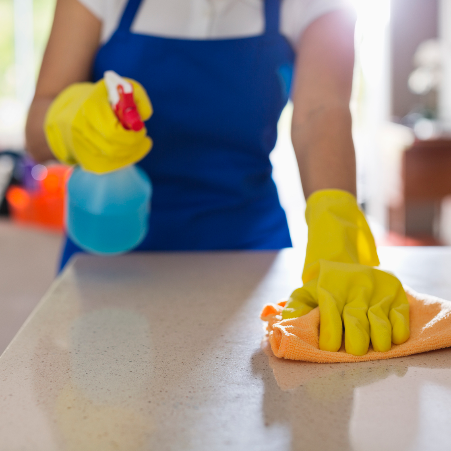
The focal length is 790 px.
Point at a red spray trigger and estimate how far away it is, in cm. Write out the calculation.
Pixel: (127, 111)
Edges: (118, 85), (136, 131)
Size in the image = sqrt((136 - 118)**2 + (131 - 85)**2) = 49 px
Actual size ~ 6.2 cm
Depth = focal length * actual size / size in the image = 790 * 6.2 / 49 = 100.0 cm
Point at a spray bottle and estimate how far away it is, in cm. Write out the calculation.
Pixel: (110, 192)
Edges: (102, 253), (125, 80)
Size in the image = sqrt((125 - 102)**2 + (253 - 80)**2) = 175 px
Actual size ~ 24.1 cm
Depth = focal length * actual size / size in the image = 790 * 24.1 / 175 = 108.8 cm
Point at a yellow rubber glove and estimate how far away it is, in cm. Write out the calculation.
Pixel: (348, 280)
Edges: (318, 191), (367, 350)
Size in the image = sqrt((367 - 318)**2 + (350 - 191)**2) = 166 px
Actual size ~ 18.3 cm
Depth = focal length * actual size / size in the image = 790 * 18.3 / 166 = 87.1 cm
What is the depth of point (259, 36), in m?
1.25
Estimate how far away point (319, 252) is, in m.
0.94
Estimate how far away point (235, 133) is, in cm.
126.3
